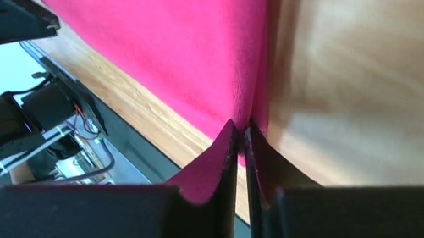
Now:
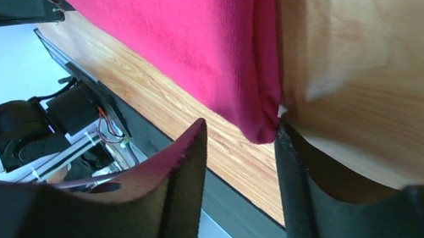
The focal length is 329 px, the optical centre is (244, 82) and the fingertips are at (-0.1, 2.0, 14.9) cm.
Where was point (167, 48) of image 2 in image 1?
[170, 86]
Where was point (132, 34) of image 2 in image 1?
[135, 67]
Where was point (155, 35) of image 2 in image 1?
[160, 74]
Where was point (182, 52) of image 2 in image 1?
[185, 93]
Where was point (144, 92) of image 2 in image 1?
[129, 101]
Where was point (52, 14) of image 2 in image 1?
[45, 31]
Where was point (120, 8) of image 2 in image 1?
[126, 45]
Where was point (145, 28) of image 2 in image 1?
[150, 66]
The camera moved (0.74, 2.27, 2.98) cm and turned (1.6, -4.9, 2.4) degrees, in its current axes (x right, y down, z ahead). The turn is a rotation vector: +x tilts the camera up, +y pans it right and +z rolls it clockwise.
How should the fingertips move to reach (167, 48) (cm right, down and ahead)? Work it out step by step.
Same point in image 1: (170, 86)
Lens distortion: small
Corrected for the turn = (170, 86) rotated by (-1.6, 4.9, -2.4) degrees = (199, 98)
Parallax in y = 98 − 48 = 50 px
Pixels from centre = 98 − 82 = 16 px
Depth = (focal length × move down − pixels from centre × move ahead) ÷ parallax = (329 × 2.27 − 16 × 2.98) ÷ 50 = (746.83 − 47.68) ÷ 50 = 699.15 ÷ 50 = 14.0 cm
Right of the camera = (x − centre x) × depth ÷ focal length = (167 − 244) × 14.0 ÷ 329 = -3.3 cm
Down from the camera = (y − centre y) × depth ÷ focal length = (48 − 82) × 14.0 ÷ 329 = -1.4 cm
Offset = (right, down, depth) − fingertips = (-3.3, -1.4, 14.0) − (-0.1, 2.0, 14.9) = (-3.2, -3.4, -0.9) cm
Is that point where the fingertips would close? no
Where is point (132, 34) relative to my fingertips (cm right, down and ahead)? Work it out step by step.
Same point in image 1: (135, 67)
Lens distortion: small
Corrected for the turn = (135, 67) rotated by (-1.6, 4.9, -2.4) degrees = (165, 80)
Parallax in y = 80 − 34 = 46 px
Pixels from centre = 80 − 82 = -2 px
Depth = (focal length × move down − pixels from centre × move ahead) ÷ parallax = (329 × 2.27 − (-2) × 2.98) ÷ 46 = (746.83 − (-5.96)) ÷ 46 = 752.79 ÷ 46 = 16.4 cm
Right of the camera = (x − centre x) × depth ÷ focal length = (132 − 244) × 16.4 ÷ 329 = -5.6 cm
Down from the camera = (y − centre y) × depth ÷ focal length = (34 − 82) × 16.4 ÷ 329 = -2.4 cm
Offset = (right, down, depth) − fingertips = (-5.6, -2.4, 16.4) − (-0.1, 2.0, 14.9) = (-5.5, -4.4, 1.5) cm
Is that point where the fingertips would close? no
